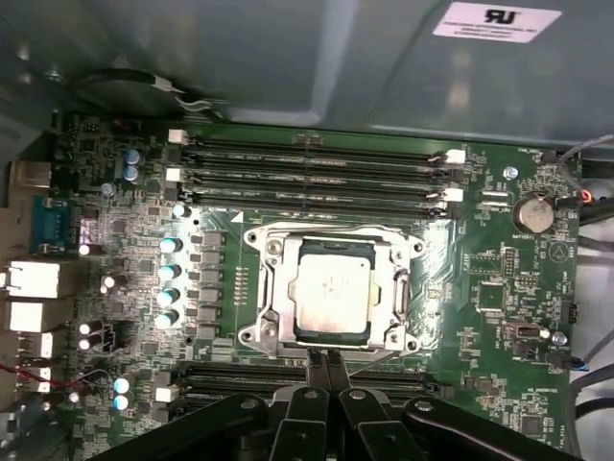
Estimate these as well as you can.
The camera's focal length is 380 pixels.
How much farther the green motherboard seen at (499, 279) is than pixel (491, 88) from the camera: 2.7 inches.
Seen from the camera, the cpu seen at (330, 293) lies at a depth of 8.3 inches.
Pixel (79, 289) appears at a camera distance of 8.2 inches.
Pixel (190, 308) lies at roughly 8.5 inches from the camera.
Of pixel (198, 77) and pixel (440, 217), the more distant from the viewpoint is pixel (440, 217).
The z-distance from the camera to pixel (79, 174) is 8.4 inches.
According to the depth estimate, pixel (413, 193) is 8.5 inches from the camera.
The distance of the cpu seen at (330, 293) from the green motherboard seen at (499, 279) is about 4.0 inches.
